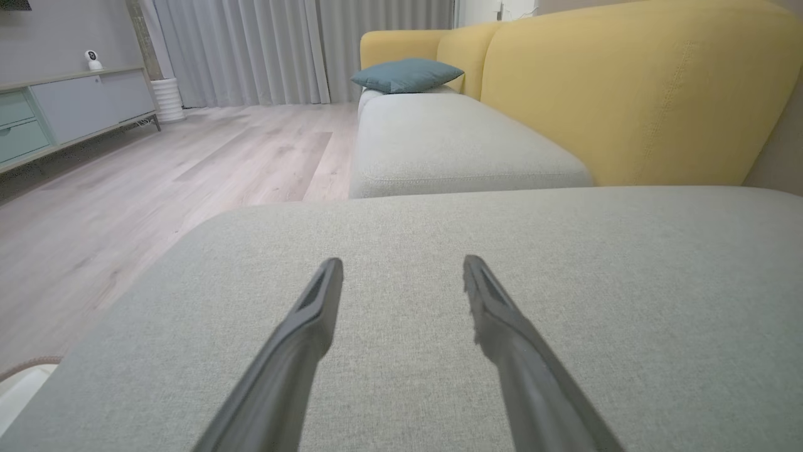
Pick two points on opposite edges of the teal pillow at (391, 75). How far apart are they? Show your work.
Physical span ≈ 64.0 cm
Edges: (352, 77), (462, 73)
Span in pixels = √((462 − 352)² + (77 − 73)²) = 110 px
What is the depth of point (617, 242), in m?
0.341
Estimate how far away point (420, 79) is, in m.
1.596
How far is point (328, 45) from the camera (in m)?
3.246
